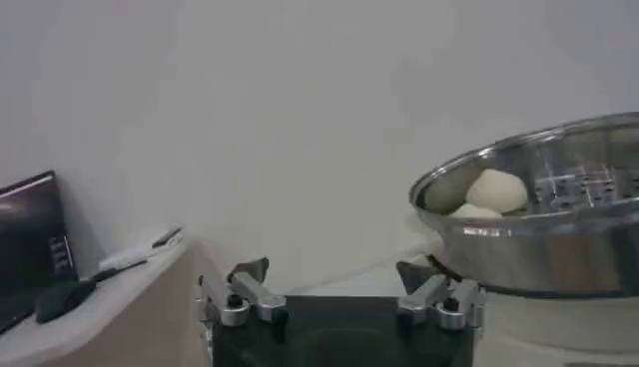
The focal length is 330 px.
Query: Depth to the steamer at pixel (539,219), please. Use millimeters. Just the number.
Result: 241
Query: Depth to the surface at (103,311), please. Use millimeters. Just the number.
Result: 472
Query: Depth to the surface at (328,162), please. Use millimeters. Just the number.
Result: 700
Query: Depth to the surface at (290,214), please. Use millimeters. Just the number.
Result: 735
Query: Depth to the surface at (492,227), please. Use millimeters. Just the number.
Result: 268
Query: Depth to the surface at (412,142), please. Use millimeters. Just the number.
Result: 672
